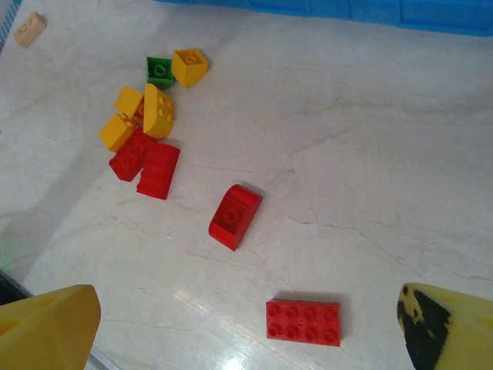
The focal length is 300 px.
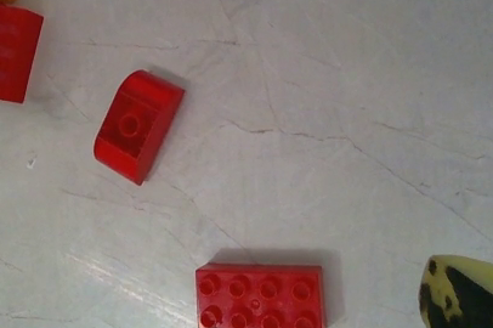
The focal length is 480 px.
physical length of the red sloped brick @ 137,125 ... 6.0 cm
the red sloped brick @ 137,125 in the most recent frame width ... 3.7 cm
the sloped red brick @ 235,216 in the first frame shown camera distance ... 30.1 cm
